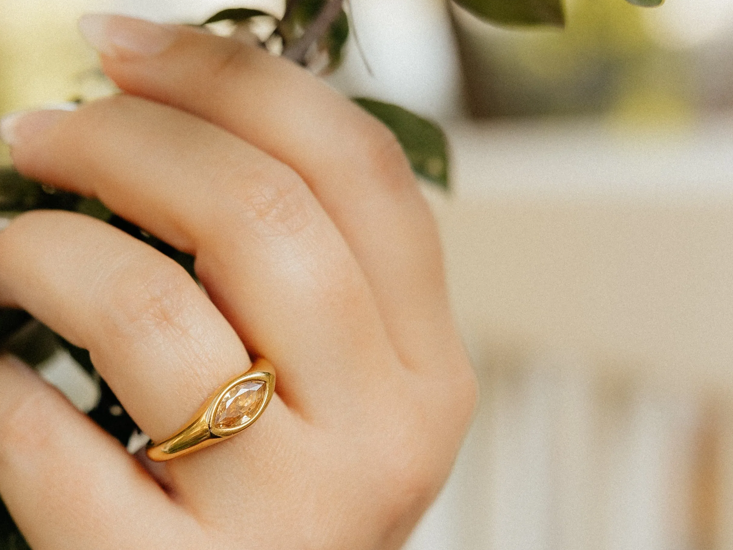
depth from camera for the gold ring
20.9 cm

What depth would a depth sensor at the camera report for the surface at (229, 146)?
21.9 cm

Is the surface at (260, 517) at less than 14 cm from the camera? Answer yes or no.
no

Estimate depth: the surface at (129, 197).
22.2 cm

How far is it from the surface at (129, 197) over to the gold ring at (222, 414)?
3.5 cm

